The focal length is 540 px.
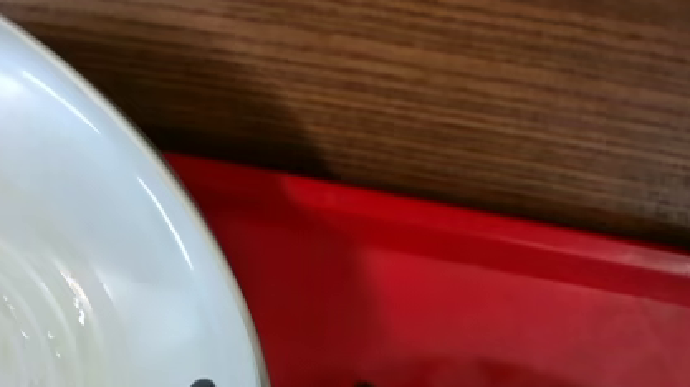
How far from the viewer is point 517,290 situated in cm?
13.1

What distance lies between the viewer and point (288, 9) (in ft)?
0.393

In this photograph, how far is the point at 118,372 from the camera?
0.384 ft

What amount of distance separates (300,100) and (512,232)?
54mm

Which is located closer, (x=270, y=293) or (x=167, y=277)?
(x=167, y=277)

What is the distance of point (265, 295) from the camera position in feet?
0.426

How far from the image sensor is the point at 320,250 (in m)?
0.128

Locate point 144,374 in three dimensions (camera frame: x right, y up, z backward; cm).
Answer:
(-4.5, -4.1, -11.6)

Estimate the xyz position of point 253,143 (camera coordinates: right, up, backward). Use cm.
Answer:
(-2.2, 1.2, -12.5)

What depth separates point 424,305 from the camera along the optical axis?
131 mm

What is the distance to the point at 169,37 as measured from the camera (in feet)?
0.392

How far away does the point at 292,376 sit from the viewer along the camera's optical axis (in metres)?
0.134

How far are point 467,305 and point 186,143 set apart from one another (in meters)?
0.077

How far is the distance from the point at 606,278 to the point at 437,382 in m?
0.046

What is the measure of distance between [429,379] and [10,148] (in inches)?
4.34

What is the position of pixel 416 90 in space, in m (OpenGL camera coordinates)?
(0.016, 0.023, -0.124)

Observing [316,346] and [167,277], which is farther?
[316,346]

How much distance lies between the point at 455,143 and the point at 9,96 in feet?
0.316

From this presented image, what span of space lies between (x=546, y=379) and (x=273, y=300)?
0.069 meters

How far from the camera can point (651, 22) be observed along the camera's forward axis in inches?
4.83
